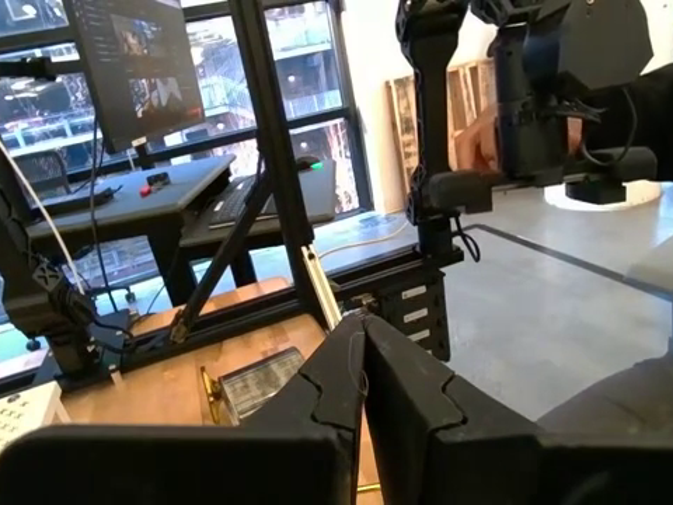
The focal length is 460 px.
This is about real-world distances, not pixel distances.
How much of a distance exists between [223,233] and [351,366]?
97.9 centimetres

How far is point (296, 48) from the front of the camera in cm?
331.7

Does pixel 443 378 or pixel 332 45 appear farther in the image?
pixel 332 45

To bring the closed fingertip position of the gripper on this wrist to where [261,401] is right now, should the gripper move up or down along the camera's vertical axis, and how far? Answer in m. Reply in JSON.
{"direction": "down", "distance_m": 0.132}

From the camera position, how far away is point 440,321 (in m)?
0.821

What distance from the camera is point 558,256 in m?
2.637

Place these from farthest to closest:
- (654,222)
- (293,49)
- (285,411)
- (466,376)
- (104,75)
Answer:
1. (293,49)
2. (654,222)
3. (466,376)
4. (104,75)
5. (285,411)

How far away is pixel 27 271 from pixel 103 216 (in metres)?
0.492

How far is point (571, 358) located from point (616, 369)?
0.499ft

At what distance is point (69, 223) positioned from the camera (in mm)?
1011

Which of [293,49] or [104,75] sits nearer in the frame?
[104,75]

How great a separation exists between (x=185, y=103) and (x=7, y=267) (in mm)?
938

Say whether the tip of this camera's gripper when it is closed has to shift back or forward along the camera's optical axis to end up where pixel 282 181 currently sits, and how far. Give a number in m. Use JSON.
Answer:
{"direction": "forward", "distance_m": 0.547}

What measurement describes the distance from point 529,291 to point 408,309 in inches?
69.81

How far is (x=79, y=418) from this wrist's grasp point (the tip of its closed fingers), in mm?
615

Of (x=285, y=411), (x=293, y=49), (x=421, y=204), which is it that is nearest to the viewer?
(x=285, y=411)

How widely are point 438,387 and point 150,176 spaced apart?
138.8 cm

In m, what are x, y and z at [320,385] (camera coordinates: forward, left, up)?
(0.070, 0.003, -0.021)

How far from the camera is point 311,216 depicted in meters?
0.981

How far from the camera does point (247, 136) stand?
10.624 ft

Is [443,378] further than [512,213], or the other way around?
[512,213]

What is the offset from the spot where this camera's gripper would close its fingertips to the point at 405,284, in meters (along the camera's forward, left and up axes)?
(0.681, -0.113, -0.035)

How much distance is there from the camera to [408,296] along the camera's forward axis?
2.597ft

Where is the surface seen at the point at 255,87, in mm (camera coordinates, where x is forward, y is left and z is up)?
(610, 110, 222)

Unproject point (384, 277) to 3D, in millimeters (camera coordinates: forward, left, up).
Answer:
(783, -82, -42)

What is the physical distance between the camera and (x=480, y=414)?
0.203 ft

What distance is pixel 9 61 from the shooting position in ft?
3.215
